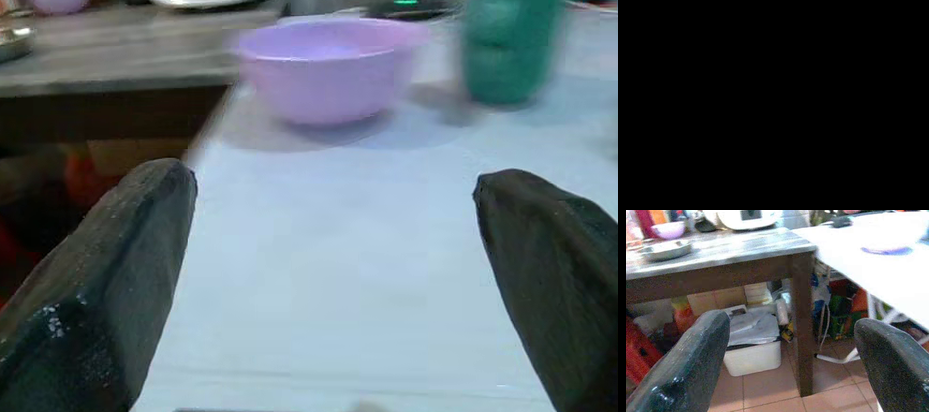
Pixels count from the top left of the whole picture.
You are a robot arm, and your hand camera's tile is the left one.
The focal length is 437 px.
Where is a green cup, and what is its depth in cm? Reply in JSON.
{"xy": [513, 31], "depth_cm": 30.1}
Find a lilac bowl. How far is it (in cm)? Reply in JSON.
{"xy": [325, 71], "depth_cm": 27.7}
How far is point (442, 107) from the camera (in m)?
0.353
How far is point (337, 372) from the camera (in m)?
0.153
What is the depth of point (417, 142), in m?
0.305
